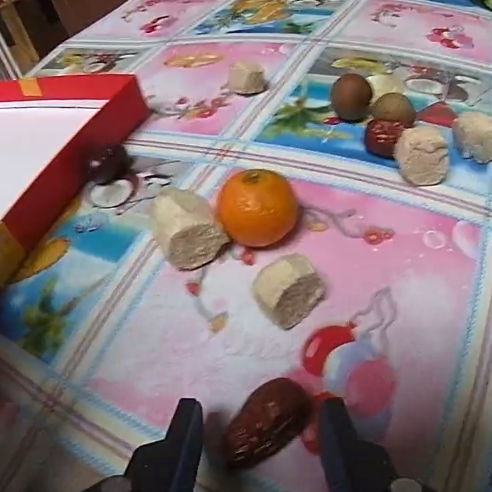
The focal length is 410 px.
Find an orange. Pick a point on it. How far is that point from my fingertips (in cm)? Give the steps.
Where the fingertips would meet: pixel (261, 422), depth ≈ 12.9 cm
Orange: pixel (256, 200), depth ≈ 14.9 cm
Forward = object depth - fingertip depth = 14.9 - 12.9 = 2.0 cm
Right of the fingertips ≈ -0.1 cm
Down from the fingertips ≈ -7.6 cm
Total distance = sqrt(forward^2 + right^2 + down^2) = sqrt(2.0^2 + (-0.1)^2 + (-7.6)^2) = 7.9 cm
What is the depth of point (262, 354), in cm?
14.4
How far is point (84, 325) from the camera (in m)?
0.163
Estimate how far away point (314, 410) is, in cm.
12.9
